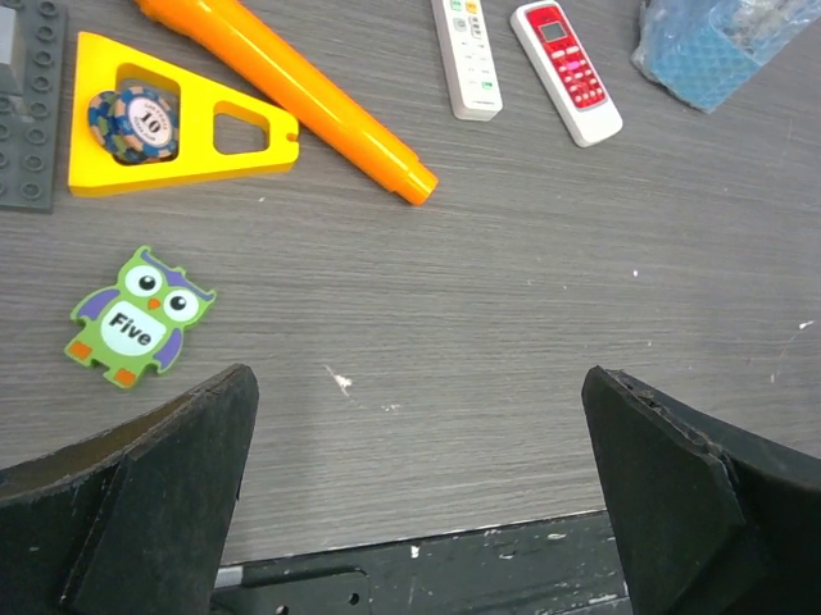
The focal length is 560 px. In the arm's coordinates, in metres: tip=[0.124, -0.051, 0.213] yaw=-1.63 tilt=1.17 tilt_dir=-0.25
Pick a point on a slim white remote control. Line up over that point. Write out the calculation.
Slim white remote control: at (466, 54)
Where the gripper would land: (288, 419)
Offset right in the picture ~ 0.113 m
Offset up in the picture ~ 0.281 m
Picture right, in the arm's axes = (cos(yaw), sin(yaw)) = (cos(-1.63), sin(-1.63)) = (-0.059, -0.998)
Picture up, in the arm's axes = (-sin(yaw), cos(yaw)) = (0.998, -0.059)
Move = offset right * picture right + offset up * picture up = 0.113 * (-0.059, -0.998) + 0.281 * (0.998, -0.059) = (0.274, -0.129) m
Target = tip + move = (0.124, -0.051) + (0.274, -0.129) = (0.398, -0.180) m
Length of the move = sqrt(0.274**2 + (-0.129)**2) = 0.303 m
Lined up before the move (within 0.02 m)? 0.303 >= 0.02, so no
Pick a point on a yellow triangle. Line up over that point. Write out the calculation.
Yellow triangle: at (184, 135)
Where the gripper would land: (288, 419)
Offset right in the picture ~ -0.075 m
Offset up in the picture ~ 0.162 m
Picture right, in the arm's axes = (cos(yaw), sin(yaw)) = (cos(-1.63), sin(-1.63)) = (-0.059, -0.998)
Picture up, in the arm's axes = (-sin(yaw), cos(yaw)) = (0.998, -0.059)
Move = offset right * picture right + offset up * picture up = -0.075 * (-0.059, -0.998) + 0.162 * (0.998, -0.059) = (0.166, 0.065) m
Target = tip + move = (0.124, -0.051) + (0.166, 0.065) = (0.290, 0.014) m
Length of the move = sqrt(0.166**2 + 0.065**2) = 0.178 m
Lined up before the move (within 0.02 m)? 0.178 >= 0.02, so no
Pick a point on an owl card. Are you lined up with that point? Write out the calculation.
Owl card: at (137, 317)
Where the gripper would land: (288, 419)
Offset right in the picture ~ -0.085 m
Offset up in the picture ~ 0.050 m
Picture right, in the arm's axes = (cos(yaw), sin(yaw)) = (cos(-1.63), sin(-1.63)) = (-0.059, -0.998)
Picture up, in the arm's axes = (-sin(yaw), cos(yaw)) = (0.998, -0.059)
Move = offset right * picture right + offset up * picture up = -0.085 * (-0.059, -0.998) + 0.050 * (0.998, -0.059) = (0.055, 0.082) m
Target = tip + move = (0.124, -0.051) + (0.055, 0.082) = (0.179, 0.031) m
Length of the move = sqrt(0.055**2 + 0.082**2) = 0.099 m
Lined up (within 0.02 m)? 0.099 >= 0.02, so no
